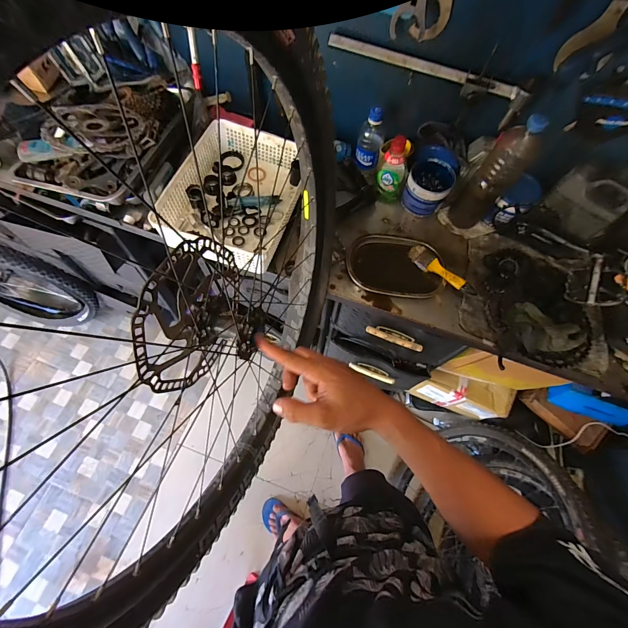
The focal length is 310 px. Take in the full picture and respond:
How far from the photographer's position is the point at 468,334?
65.3 centimetres

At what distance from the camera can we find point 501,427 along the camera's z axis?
3.489 ft

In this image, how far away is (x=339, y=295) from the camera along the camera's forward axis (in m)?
0.675

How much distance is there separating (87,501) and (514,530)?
4.944ft

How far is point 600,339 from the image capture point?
0.651m

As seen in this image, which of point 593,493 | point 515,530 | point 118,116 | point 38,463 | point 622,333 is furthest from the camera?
point 38,463

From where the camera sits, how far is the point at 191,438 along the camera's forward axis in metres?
1.289

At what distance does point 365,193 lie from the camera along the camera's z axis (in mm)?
750

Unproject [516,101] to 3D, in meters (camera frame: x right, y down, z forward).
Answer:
(0.386, -0.405, 0.598)

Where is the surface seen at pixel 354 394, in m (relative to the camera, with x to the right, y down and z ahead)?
(0.044, 0.087, 0.339)

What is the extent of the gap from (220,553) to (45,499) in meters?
0.707

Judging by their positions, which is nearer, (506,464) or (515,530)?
(515,530)

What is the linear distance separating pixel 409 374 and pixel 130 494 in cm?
117.9

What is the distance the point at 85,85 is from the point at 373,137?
2.365 ft

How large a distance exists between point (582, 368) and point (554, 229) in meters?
0.302

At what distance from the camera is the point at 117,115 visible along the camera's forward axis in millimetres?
724

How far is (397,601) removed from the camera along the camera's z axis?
0.273 m

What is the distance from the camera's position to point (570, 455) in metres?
1.040

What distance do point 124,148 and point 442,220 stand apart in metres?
0.739

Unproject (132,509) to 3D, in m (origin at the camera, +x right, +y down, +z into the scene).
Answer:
(-0.715, 0.771, 1.234)

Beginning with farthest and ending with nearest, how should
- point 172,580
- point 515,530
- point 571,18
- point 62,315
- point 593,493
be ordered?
point 62,315
point 593,493
point 571,18
point 172,580
point 515,530

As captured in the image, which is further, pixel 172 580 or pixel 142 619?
pixel 172 580

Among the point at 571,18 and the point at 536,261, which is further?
the point at 536,261
